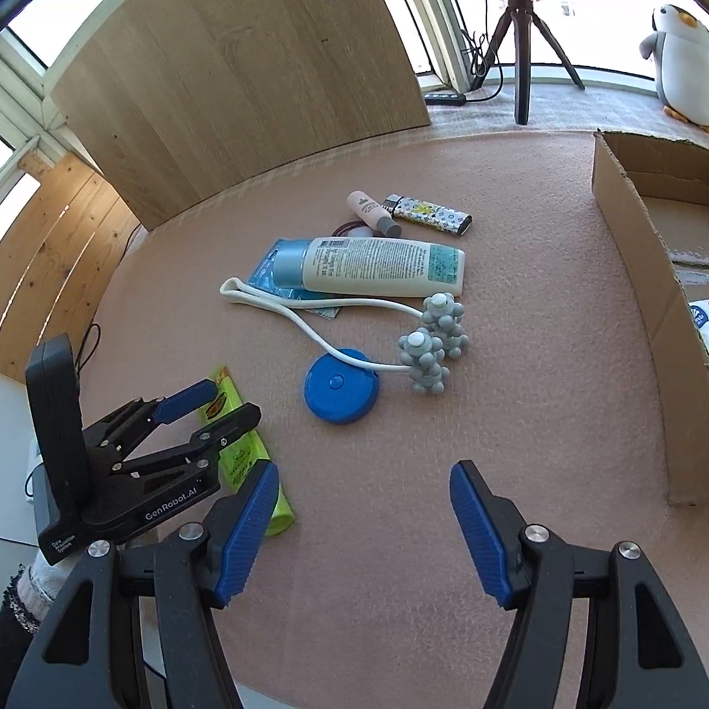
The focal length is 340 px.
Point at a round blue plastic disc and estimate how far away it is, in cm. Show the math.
Position in the image: (341, 392)
Opposite edges: (328, 422), (350, 365)
Span in the image = √((350 − 328)² + (422 − 365)²) = 61 px
True span ≈ 3.8 cm
Distance from the camera = focal length × true span / span in the image = 340 × 3.8 / 61 = 21.2 cm
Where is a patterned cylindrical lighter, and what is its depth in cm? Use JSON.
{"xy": [450, 220], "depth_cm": 23.5}
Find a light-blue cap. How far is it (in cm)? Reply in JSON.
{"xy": [289, 254], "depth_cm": 24.3}
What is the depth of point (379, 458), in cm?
19.8
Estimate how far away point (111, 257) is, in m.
0.514
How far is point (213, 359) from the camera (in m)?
0.288
